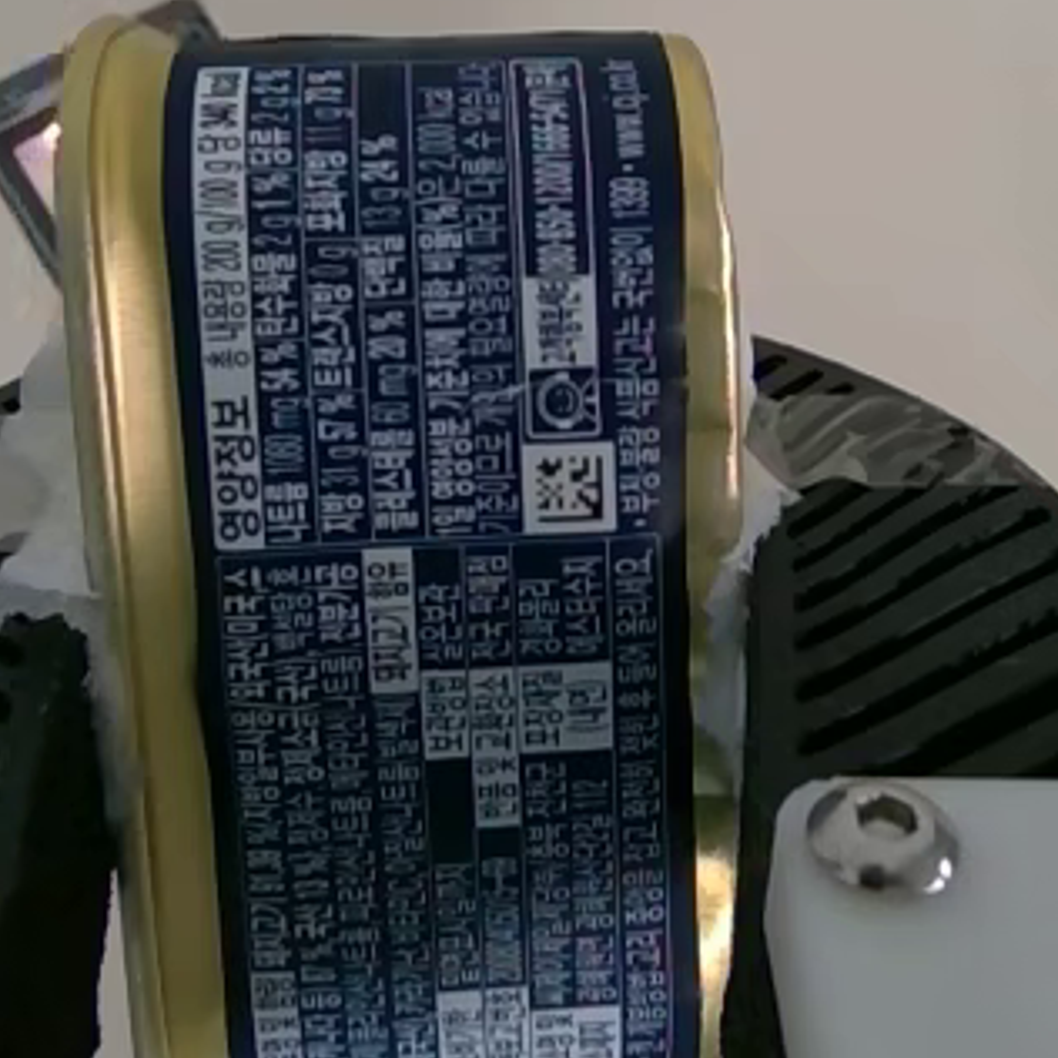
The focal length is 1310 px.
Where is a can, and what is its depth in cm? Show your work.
Pixel: (400, 306)
Endpoints: (102, 586), (739, 531)
Size in the image = √((739 − 102)² + (586 − 531)²) = 639 px
Real size ≈ 4.7 cm
Depth = focal length × real size ÷ size in the image = 1310 × 4.7 ÷ 639 = 9.6 cm
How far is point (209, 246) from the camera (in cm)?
9.4
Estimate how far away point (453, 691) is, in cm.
9.7
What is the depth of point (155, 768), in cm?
9.5
